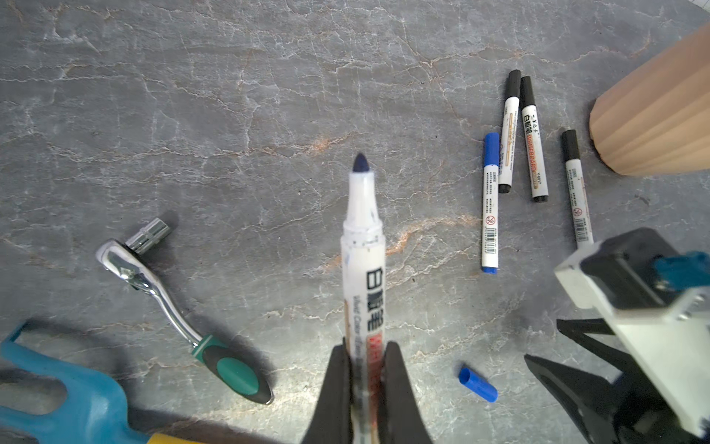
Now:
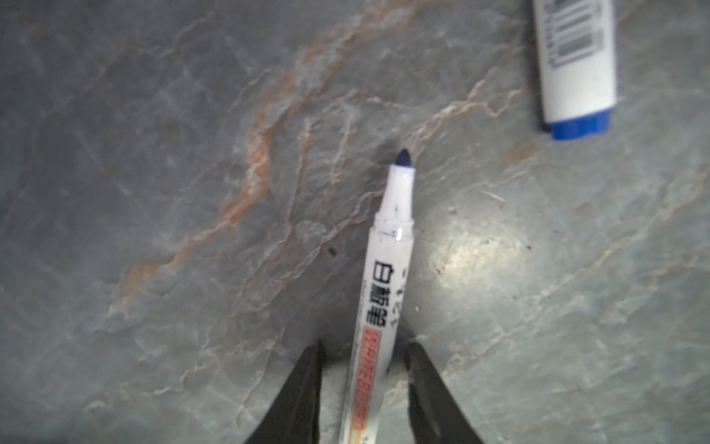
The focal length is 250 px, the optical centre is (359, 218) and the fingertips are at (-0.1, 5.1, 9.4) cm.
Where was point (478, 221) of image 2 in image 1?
[459, 289]
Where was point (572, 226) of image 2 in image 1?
[485, 304]
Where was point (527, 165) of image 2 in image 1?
[475, 277]
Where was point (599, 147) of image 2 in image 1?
[494, 280]
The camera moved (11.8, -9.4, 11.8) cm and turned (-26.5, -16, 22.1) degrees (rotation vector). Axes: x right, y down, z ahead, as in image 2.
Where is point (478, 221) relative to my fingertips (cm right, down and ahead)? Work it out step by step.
Match in image 1: (459, 289)
Lens distortion: small, but non-square pixels can throw off triangulation
Depth by eye ≈ 8.2 cm
Right of the camera = (x - centre x) · depth / focal length = (478 - 359) · 8.2 / 250 = 3.9 cm
Down from the camera = (y - centre y) · depth / focal length = (221 - 218) · 8.2 / 250 = 0.1 cm
Offset = (right, down, depth) - fingertips = (3.9, 0.1, 8.2) - (-0.1, 5.1, 9.4) = (4.0, -5.0, -1.2) cm
Between the fingers? no
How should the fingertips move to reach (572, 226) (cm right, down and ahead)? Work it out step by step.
Match in image 1: (485, 304)
Lens distortion: small, but non-square pixels can throw off triangulation
Depth by eye ≈ 8.2 cm
Right of the camera = (x - centre x) · depth / focal length = (572 - 359) · 8.2 / 250 = 7.0 cm
Down from the camera = (y - centre y) · depth / focal length = (226 - 218) · 8.2 / 250 = 0.3 cm
Offset = (right, down, depth) - fingertips = (7.0, 0.3, 8.2) - (-0.1, 5.1, 9.4) = (7.1, -4.8, -1.2) cm
Between the fingers? no
